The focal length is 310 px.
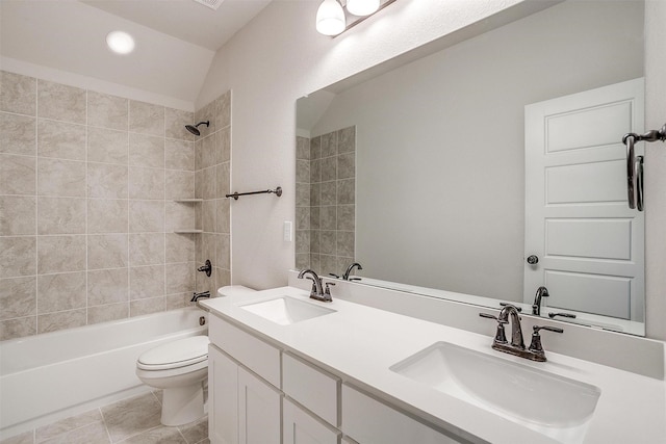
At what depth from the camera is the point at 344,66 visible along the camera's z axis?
1.55 meters

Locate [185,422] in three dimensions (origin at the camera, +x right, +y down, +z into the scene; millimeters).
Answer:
(-905, 1234, 1891)

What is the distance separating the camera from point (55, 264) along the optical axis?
234 cm

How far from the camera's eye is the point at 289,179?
188 centimetres

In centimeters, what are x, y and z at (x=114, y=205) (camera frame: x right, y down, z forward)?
(-184, -14, 260)

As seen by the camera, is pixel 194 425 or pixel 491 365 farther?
pixel 194 425

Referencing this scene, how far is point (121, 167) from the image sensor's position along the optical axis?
2.63 metres

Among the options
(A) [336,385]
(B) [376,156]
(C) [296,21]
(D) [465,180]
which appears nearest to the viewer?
(A) [336,385]

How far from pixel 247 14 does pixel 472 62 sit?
1774 millimetres

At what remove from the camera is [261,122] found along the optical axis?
212 cm

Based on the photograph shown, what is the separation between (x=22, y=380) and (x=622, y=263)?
9.66 ft

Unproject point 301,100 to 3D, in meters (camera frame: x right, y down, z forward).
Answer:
(-0.19, -0.71, 1.80)

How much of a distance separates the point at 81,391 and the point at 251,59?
2.54 meters

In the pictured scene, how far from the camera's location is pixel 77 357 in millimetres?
2326

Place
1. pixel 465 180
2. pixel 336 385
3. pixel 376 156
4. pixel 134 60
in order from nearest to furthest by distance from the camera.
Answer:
pixel 336 385 < pixel 465 180 < pixel 376 156 < pixel 134 60

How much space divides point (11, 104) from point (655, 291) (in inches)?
139

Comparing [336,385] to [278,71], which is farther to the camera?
[278,71]

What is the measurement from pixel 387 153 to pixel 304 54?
876 millimetres

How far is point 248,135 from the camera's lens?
2.26m

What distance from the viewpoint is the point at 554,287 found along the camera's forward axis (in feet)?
3.02

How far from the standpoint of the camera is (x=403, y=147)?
4.36 ft

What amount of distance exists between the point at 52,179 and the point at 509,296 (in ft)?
10.0
